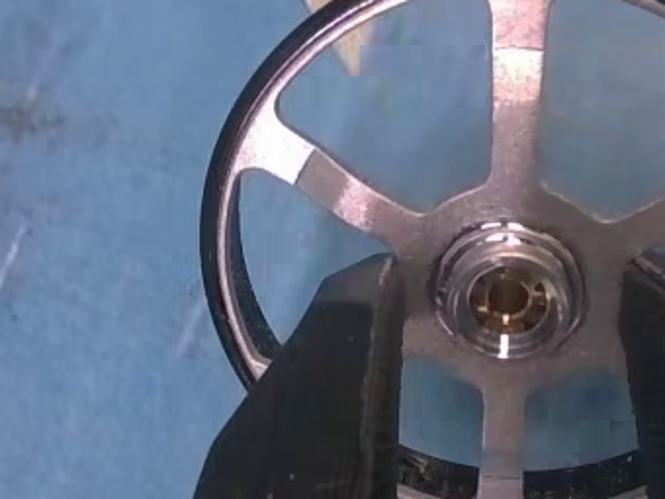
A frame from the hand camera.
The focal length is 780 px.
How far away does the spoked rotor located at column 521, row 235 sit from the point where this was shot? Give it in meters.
0.10 m

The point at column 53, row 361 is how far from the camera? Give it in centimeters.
18 cm

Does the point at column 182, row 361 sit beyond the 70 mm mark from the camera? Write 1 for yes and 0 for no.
1

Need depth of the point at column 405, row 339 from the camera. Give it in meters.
0.11 m

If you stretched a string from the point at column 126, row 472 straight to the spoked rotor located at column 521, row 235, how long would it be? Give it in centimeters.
11 cm

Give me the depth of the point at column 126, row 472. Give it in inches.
7 in

